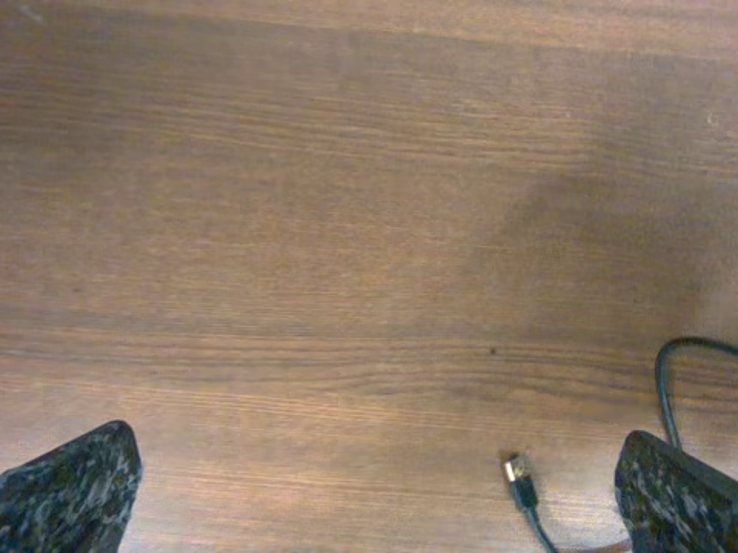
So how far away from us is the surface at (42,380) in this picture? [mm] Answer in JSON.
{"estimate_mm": 343}

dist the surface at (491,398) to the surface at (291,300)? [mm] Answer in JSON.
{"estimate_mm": 155}

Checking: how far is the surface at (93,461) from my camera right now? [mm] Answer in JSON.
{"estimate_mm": 80}

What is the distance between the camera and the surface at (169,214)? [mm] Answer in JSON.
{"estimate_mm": 364}

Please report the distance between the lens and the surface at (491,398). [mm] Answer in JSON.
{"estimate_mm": 341}

